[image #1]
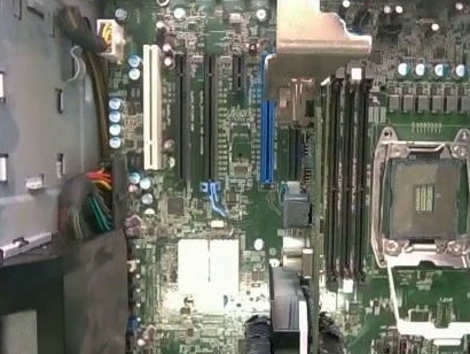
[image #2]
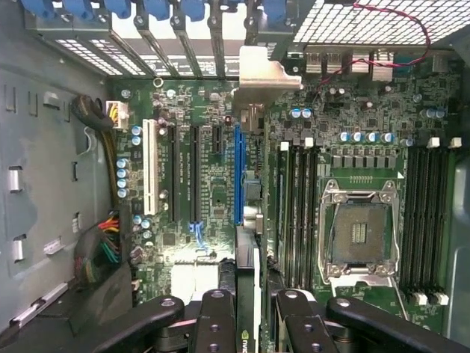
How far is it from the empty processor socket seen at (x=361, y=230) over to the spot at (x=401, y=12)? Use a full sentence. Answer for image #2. The 3D distance between the empty processor socket seen at (x=361, y=230) and the spot at (x=401, y=12) comes to 18.8 cm.
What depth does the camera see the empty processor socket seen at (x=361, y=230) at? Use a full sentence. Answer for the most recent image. In camera coordinates, the empty processor socket seen at (x=361, y=230) has a depth of 28.2 cm.
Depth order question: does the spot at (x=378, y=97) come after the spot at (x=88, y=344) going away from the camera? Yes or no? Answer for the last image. yes
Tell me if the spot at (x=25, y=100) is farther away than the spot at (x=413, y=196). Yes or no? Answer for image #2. no
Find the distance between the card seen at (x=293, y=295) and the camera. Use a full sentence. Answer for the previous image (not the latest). In camera coordinates, the card seen at (x=293, y=295) has a depth of 14.5 cm.
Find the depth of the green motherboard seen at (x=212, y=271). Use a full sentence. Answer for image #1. In camera coordinates, the green motherboard seen at (x=212, y=271) has a depth of 33.1 cm.
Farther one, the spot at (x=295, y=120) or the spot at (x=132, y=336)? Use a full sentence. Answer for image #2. Given the spot at (x=295, y=120) and the spot at (x=132, y=336), the farther one from the lens is the spot at (x=295, y=120).
